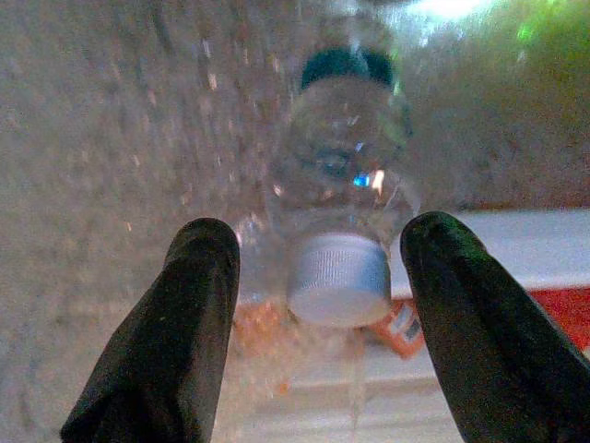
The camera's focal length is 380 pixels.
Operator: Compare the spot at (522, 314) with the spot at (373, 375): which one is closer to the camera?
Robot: The spot at (522, 314) is closest.
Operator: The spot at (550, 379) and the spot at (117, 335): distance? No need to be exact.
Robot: 3 in or so.
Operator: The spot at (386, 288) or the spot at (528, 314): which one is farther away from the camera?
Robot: I think the spot at (386, 288).
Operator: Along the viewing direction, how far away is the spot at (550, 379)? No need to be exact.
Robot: The spot at (550, 379) sits about 2 in away.
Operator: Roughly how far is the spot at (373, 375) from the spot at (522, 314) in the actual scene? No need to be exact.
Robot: It's about 10 in.
